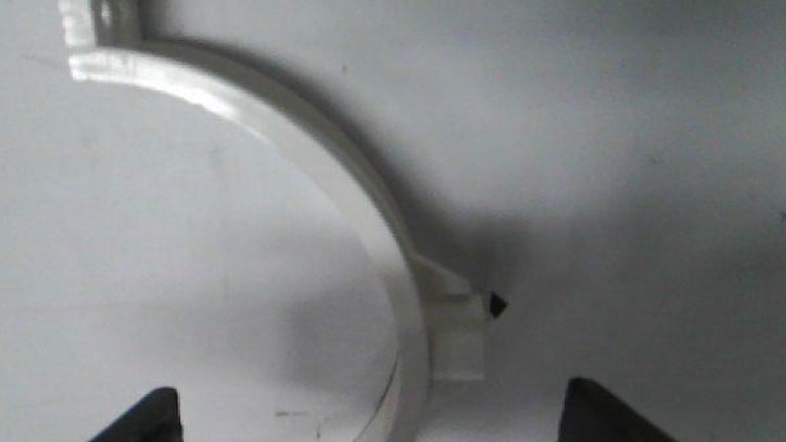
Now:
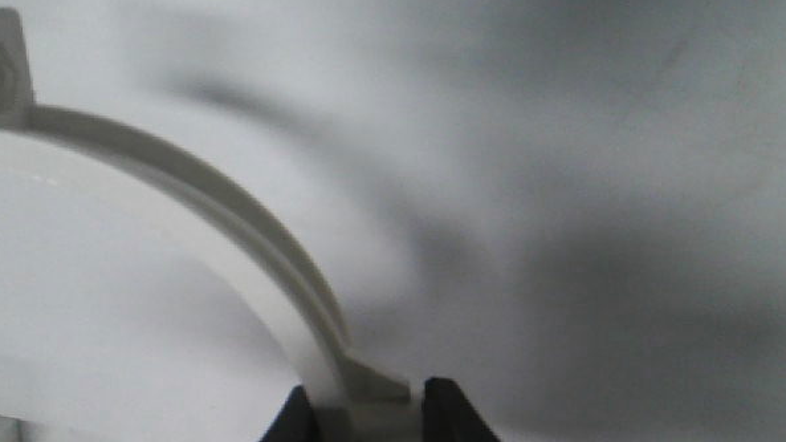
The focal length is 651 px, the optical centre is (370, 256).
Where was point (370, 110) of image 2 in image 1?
out of view
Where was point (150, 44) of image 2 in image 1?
out of view
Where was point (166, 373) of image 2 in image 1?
out of view
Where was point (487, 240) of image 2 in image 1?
out of view
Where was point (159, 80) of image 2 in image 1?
out of view
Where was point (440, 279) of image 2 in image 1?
out of view
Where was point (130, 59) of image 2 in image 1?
out of view
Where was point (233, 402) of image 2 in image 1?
out of view
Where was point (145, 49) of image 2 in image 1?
out of view
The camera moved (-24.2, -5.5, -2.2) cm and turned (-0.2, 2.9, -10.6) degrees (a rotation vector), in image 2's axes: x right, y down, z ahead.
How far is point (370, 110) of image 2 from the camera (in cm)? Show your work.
Same point in image 1: out of view, so can't triangulate
Depth ≈ 15.2 cm
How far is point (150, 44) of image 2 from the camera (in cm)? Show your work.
Same point in image 1: out of view, so can't triangulate
Depth ≈ 15.3 cm
